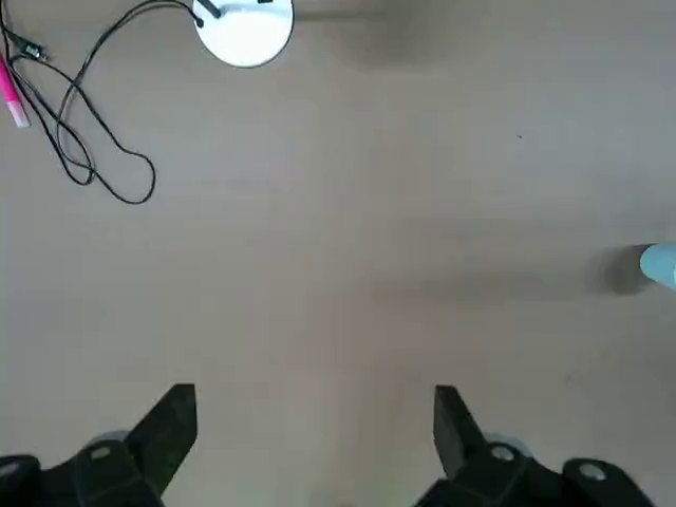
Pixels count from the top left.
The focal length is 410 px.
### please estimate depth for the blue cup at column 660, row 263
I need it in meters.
0.59 meters

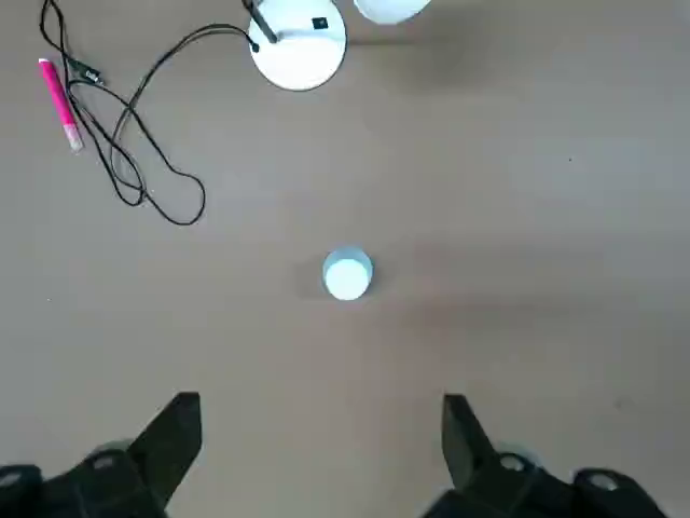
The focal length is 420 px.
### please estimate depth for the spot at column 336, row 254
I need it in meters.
0.62 meters

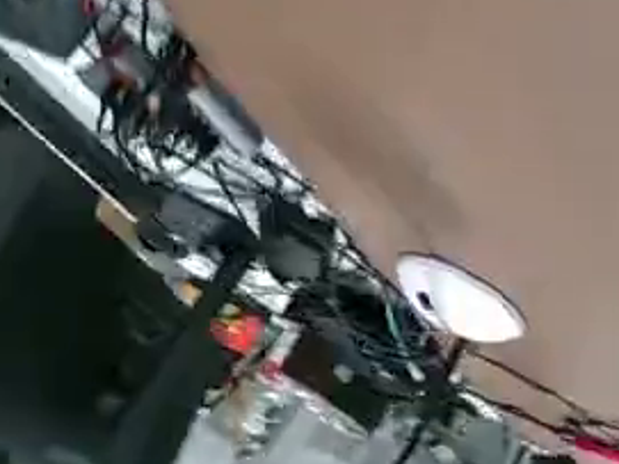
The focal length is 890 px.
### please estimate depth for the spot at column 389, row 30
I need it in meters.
0.54 meters

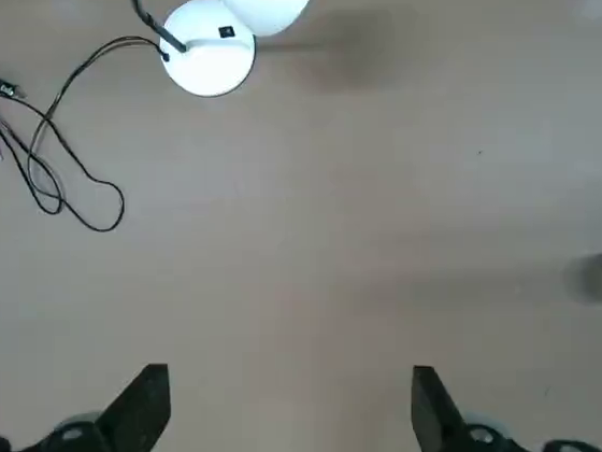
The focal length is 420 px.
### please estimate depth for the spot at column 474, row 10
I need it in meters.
0.61 meters

